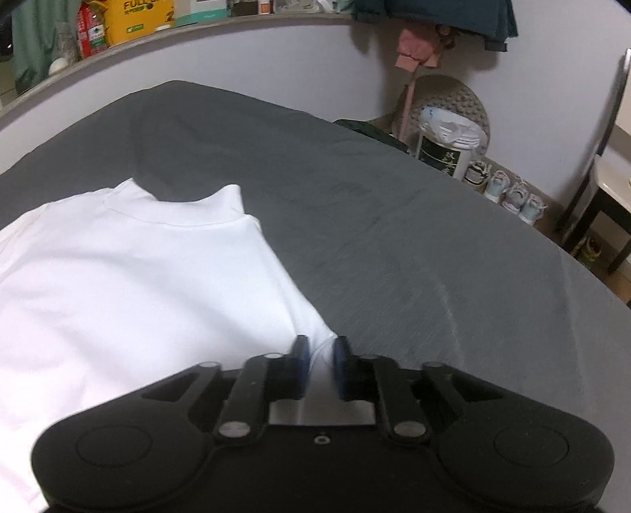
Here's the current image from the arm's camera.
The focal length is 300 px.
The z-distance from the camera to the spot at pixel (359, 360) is 10.1 cm.
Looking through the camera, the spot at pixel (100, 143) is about 38.3 cm away.
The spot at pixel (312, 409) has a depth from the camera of 12.9 cm.
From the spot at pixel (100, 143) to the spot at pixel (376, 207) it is 46.2 cm.
